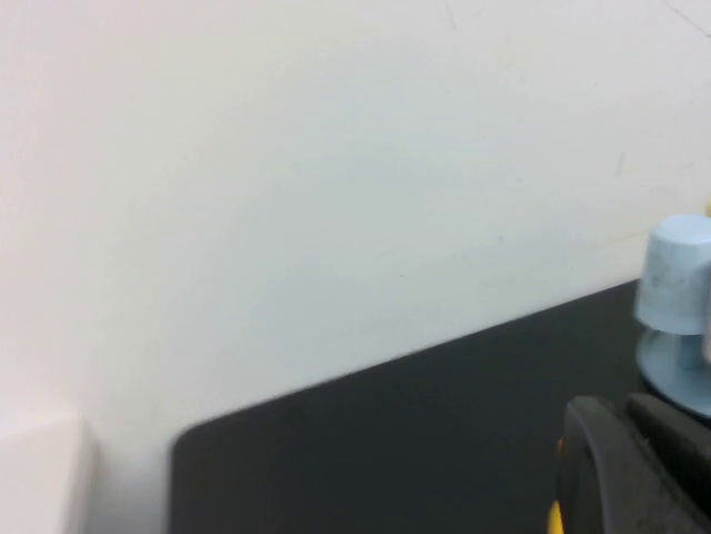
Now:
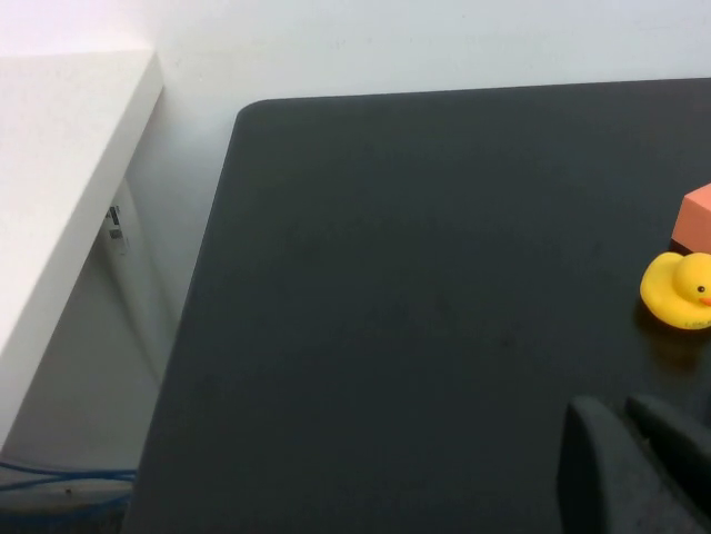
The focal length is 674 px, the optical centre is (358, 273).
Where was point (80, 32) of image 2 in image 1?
[9, 419]
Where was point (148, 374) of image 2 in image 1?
out of view
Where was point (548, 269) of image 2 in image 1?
out of view
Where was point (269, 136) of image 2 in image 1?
[205, 465]
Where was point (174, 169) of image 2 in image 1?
[118, 510]
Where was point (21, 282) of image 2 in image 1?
out of view
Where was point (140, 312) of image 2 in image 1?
out of view
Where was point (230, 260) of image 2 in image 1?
out of view
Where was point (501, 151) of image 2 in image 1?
[412, 421]
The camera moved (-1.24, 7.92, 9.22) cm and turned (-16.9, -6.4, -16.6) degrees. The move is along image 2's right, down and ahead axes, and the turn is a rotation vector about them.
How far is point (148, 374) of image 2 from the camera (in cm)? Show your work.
Same point in image 1: out of view, so can't triangulate
Depth ≈ 107.9 cm
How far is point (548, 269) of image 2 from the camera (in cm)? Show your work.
Same point in image 1: out of view, so can't triangulate
Depth ≈ 49.1 cm
